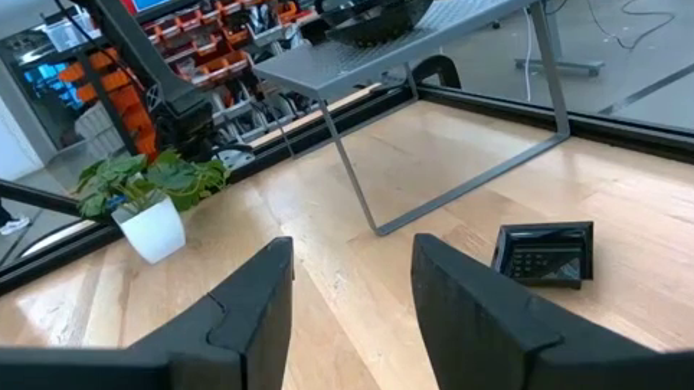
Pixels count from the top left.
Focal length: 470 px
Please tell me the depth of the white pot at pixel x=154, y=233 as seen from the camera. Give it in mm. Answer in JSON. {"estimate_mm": 564}
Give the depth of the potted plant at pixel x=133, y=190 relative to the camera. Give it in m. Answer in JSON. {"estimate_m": 0.555}
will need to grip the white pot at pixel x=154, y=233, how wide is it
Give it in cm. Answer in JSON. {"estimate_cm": 6.2}
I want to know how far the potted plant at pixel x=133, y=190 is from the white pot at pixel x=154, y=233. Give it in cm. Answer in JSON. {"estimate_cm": 5.8}
